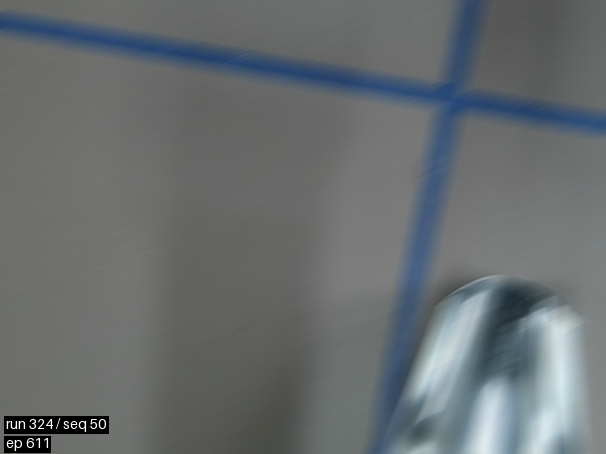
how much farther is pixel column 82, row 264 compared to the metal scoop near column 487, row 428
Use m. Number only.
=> 0.052
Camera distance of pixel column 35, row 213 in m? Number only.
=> 0.379
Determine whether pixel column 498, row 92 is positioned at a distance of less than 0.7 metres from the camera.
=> yes
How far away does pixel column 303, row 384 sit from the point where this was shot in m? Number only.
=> 0.363
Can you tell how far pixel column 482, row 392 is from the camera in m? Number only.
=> 0.328
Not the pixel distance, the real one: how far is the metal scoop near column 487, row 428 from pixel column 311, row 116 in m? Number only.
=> 0.196
